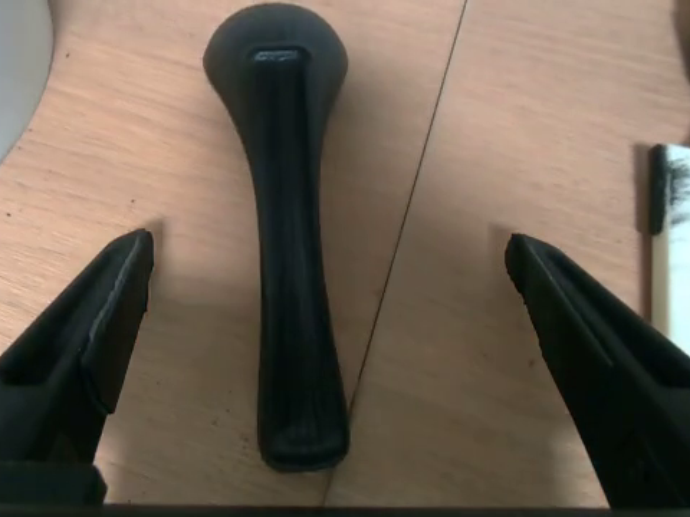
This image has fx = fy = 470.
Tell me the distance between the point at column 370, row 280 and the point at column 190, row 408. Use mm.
I'd say 60 mm.
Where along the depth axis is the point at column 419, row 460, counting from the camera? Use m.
The depth is 0.124 m.
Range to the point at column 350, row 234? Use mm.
138 mm.
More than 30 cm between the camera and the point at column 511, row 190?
no
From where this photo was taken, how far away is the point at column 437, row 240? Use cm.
It's 14.0 cm away.
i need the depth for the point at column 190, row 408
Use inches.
That's 4.7 in.
